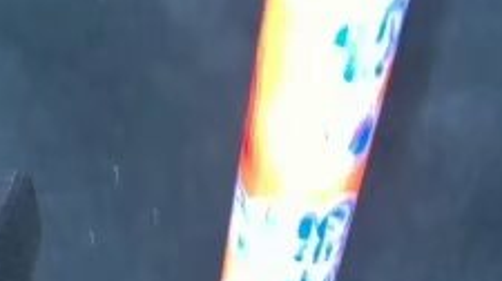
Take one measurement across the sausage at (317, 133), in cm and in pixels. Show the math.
Physical span ≈ 2.7 cm
Endpoints: (246, 121), (371, 143)
Apparent span = sqrt((371 - 246)^2 + (143 - 121)^2) = 127 px
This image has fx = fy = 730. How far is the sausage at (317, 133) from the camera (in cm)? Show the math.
Distance from the camera = focal length * physical span / apparent span = 730 * 2.7 / 127 = 15.5 cm
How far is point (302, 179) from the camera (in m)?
0.156
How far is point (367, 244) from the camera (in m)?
0.189
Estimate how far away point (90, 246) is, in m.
0.204
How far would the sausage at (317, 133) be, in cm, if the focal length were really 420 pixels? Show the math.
Distance from the camera = focal length * physical span / apparent span = 420 * 2.7 / 127 = 8.9 cm
